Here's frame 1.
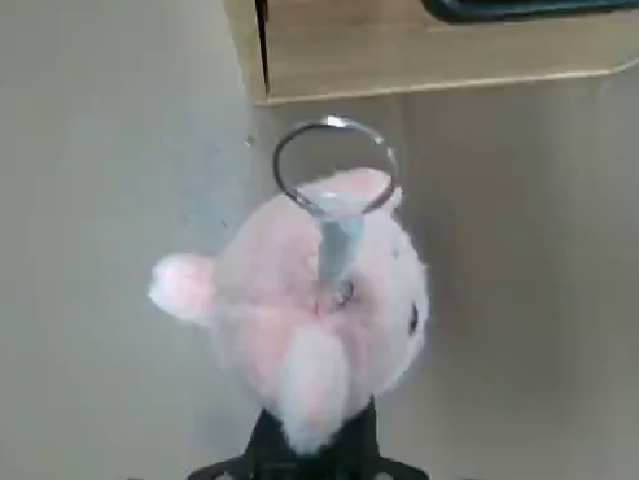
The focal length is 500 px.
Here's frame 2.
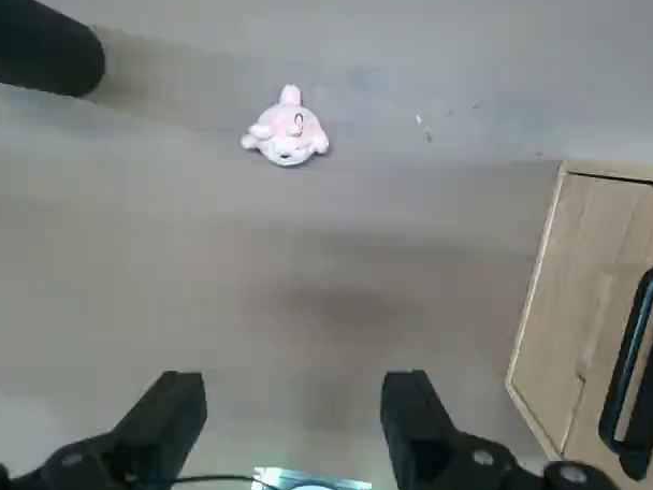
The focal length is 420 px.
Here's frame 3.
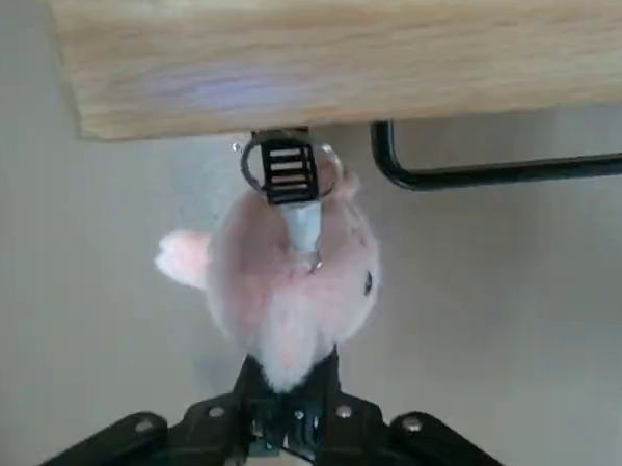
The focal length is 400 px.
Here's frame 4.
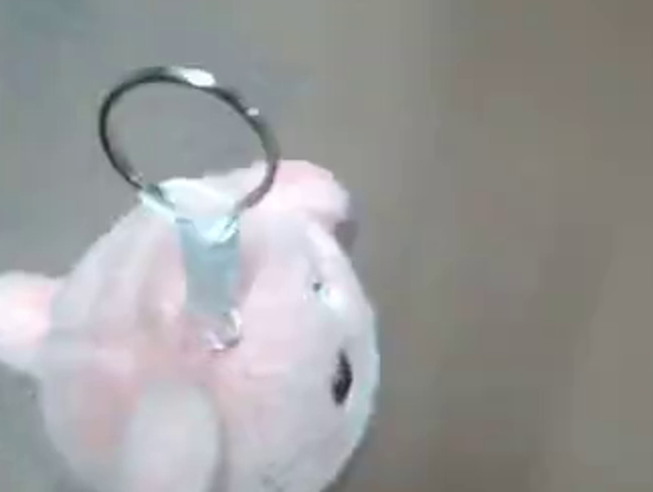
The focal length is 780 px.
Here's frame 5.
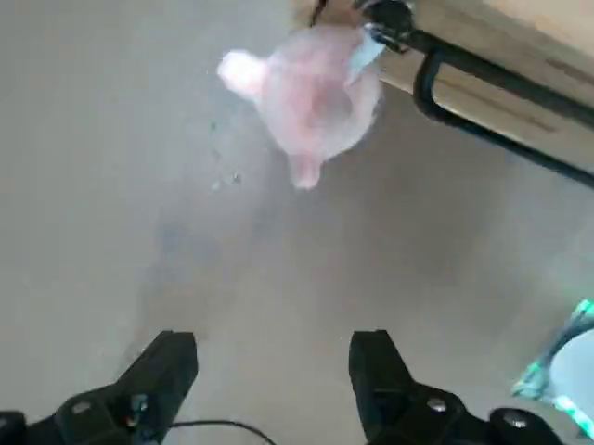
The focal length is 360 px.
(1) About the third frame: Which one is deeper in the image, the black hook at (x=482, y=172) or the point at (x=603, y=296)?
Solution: the point at (x=603, y=296)
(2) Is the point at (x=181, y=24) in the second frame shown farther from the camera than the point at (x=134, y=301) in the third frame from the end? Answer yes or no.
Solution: yes
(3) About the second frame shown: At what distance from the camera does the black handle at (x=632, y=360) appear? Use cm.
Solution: 33.2 centimetres
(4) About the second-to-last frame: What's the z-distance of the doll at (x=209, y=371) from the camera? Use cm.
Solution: 14.2 centimetres
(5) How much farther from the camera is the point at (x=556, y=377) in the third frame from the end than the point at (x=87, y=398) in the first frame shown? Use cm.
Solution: 6.9 centimetres
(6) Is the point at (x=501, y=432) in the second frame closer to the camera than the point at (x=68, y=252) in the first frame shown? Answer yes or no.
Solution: no
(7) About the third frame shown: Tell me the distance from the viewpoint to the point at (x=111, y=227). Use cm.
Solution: 40.8 centimetres
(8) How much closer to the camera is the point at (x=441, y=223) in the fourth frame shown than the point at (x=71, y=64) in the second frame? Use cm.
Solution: 25.9 centimetres
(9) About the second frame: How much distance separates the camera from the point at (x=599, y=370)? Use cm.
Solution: 41.3 centimetres
